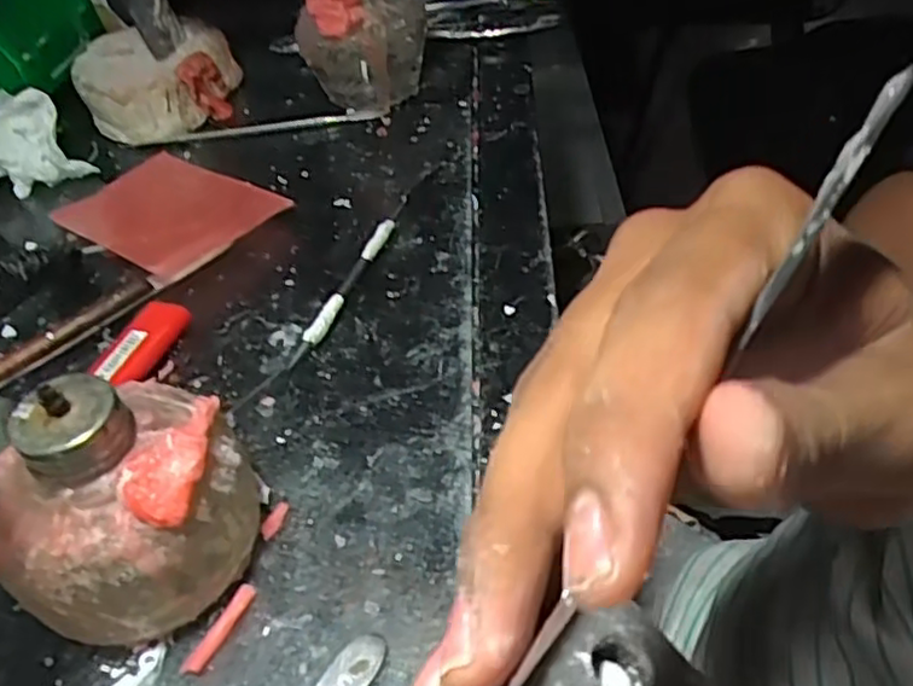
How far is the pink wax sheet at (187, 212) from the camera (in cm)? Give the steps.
Endpoints: (52, 218), (292, 202)
Real size ~ 12.6 cm
Size in pixels = sqrt((292 - 52)**2 + (218 - 202)**2) = 241 px
Focal length ~ 780 px
Distance = focal length * real size / size in pixels = 780 * 12.6 / 241 = 40.8 cm
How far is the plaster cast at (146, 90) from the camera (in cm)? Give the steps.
Endpoints: (71, 78), (243, 78)
Real size ~ 10.6 cm
Size in pixels = 243 - 71 = 172 px
Distance = focal length * real size / size in pixels = 780 * 10.6 / 172 = 48.1 cm
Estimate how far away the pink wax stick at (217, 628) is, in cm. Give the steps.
Endpoints: (252, 585), (186, 673)
Real size ~ 3.4 cm
Size in pixels = sqrt((252 - 186)**2 + (673 - 585)**2) = 110 px
Distance = focal length * real size / size in pixels = 780 * 3.4 / 110 = 24.1 cm
